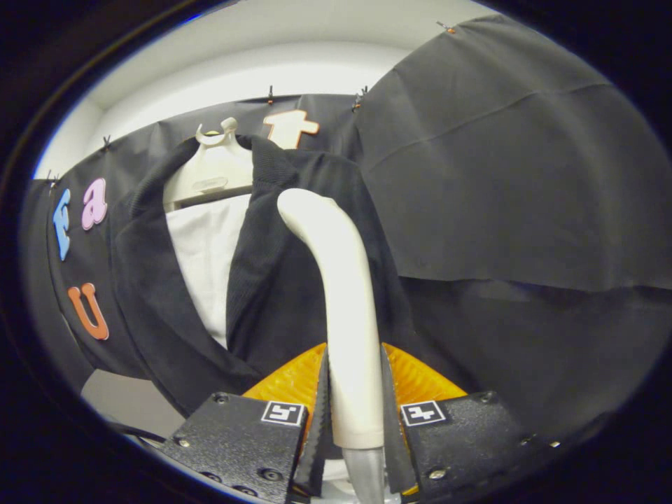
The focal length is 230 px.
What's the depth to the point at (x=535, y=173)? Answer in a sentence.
The distance between the lens and the point at (x=535, y=173) is 0.27 m.
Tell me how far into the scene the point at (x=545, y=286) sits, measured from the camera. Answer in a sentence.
Along the camera's viewing axis, the point at (x=545, y=286) is 0.28 m out.
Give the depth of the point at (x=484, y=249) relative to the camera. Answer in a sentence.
The range from the camera to the point at (x=484, y=249) is 0.40 m.
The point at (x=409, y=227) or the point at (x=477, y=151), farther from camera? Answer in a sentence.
Seen from the camera, of the point at (x=409, y=227) and the point at (x=477, y=151) the further one is the point at (x=409, y=227).
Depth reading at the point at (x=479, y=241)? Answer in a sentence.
Looking through the camera, the point at (x=479, y=241) is about 0.41 m away.
